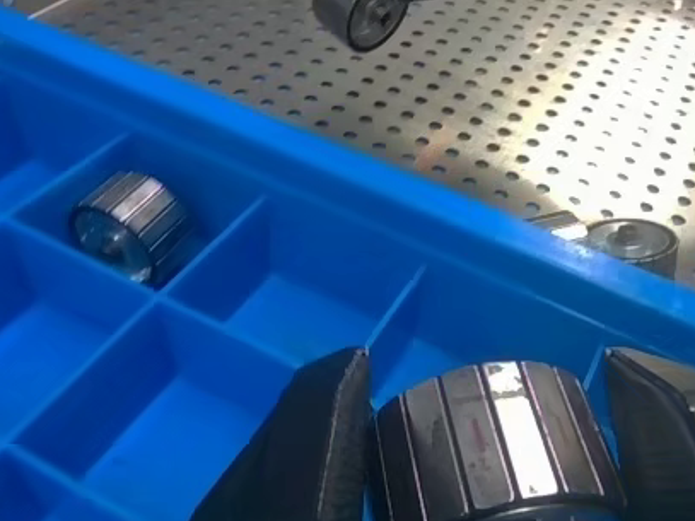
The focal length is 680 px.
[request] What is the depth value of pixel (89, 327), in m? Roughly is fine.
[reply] approximately 0.21 m
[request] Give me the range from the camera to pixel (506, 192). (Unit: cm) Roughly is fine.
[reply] approximately 30 cm
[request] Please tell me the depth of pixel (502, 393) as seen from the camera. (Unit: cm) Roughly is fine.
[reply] approximately 9 cm
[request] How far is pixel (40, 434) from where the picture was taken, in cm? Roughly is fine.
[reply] approximately 16 cm
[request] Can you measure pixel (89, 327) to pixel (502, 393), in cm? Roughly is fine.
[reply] approximately 16 cm
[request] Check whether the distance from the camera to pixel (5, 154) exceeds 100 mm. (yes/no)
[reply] yes
